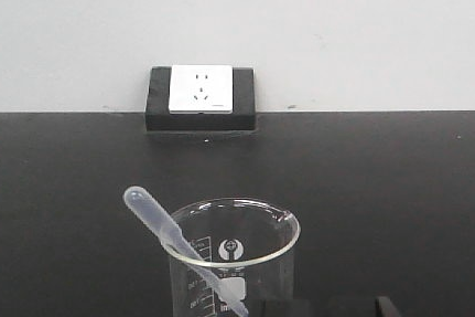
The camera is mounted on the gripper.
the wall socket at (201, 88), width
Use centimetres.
around 8.5 cm
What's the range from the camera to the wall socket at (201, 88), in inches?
around 30.2 in
